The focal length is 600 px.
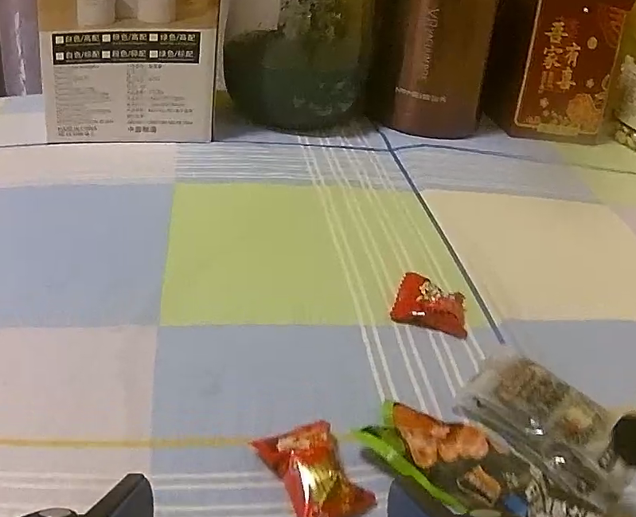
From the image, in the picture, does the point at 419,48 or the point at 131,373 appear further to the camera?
the point at 419,48

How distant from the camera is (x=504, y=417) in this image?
0.238 meters

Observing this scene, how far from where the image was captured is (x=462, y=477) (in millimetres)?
206

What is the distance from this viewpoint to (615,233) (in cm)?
41.8

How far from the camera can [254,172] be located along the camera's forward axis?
1.384 feet

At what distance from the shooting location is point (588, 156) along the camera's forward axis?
536 mm

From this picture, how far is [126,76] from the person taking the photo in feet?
1.348

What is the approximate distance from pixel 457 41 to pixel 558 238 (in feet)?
0.628

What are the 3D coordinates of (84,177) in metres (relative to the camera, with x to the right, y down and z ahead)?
(-0.161, -0.060, 0.391)

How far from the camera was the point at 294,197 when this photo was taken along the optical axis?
39.7cm

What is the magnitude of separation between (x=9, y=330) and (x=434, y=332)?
21.4 cm

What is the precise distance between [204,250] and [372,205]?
0.415 ft

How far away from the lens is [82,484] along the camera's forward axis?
198mm

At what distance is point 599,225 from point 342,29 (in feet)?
0.813

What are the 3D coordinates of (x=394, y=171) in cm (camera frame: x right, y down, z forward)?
(5.9, -6.7, 45.2)

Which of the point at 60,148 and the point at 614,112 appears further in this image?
the point at 614,112

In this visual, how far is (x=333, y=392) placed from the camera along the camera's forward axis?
0.841ft

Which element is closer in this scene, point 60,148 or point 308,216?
point 308,216

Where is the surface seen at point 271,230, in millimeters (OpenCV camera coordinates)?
(-28, -17, 359)

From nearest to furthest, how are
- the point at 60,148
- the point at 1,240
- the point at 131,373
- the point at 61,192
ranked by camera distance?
the point at 131,373 → the point at 1,240 → the point at 61,192 → the point at 60,148

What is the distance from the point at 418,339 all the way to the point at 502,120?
0.339 meters

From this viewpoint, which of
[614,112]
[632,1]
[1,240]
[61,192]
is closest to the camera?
[1,240]

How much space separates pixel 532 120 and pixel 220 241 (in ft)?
1.137
